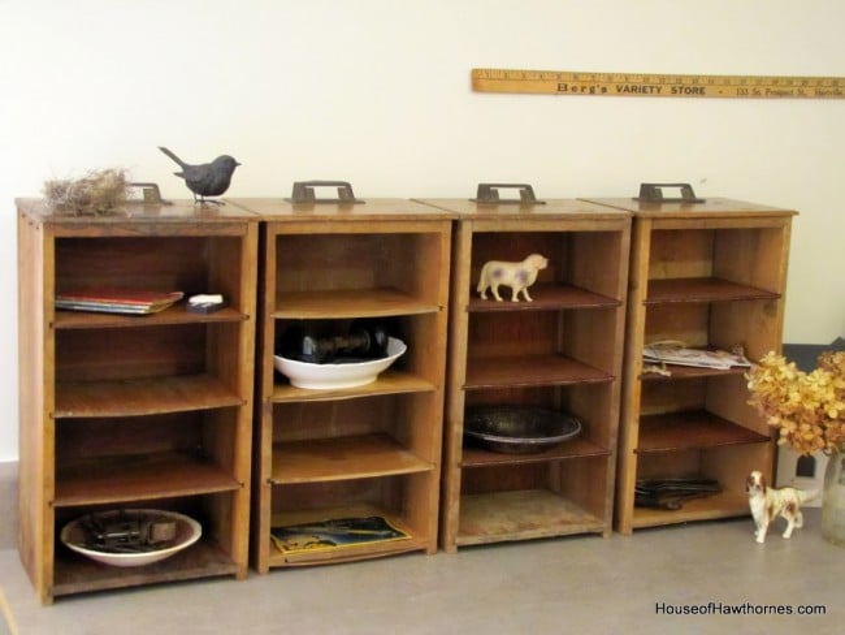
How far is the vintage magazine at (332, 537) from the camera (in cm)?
362.9
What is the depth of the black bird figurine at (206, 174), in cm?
334.0
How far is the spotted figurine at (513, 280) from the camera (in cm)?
367.2
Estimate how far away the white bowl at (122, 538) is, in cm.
339.1
